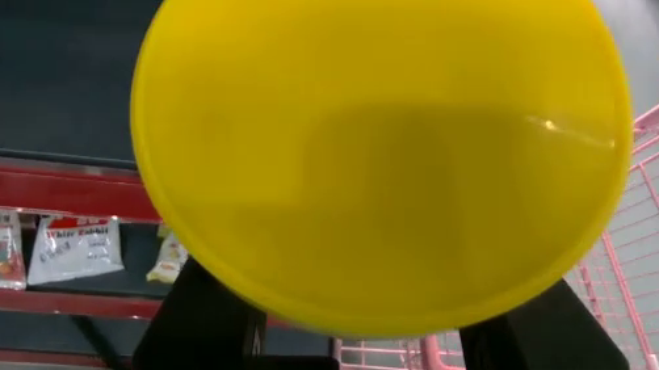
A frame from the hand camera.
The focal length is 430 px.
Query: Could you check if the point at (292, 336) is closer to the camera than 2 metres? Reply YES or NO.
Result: YES.
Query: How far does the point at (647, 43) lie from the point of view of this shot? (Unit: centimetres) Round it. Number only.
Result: 205
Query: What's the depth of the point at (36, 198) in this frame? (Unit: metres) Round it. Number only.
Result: 0.31
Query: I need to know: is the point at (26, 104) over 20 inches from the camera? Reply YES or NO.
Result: NO.
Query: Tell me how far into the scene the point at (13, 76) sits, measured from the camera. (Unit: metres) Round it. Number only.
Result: 0.33
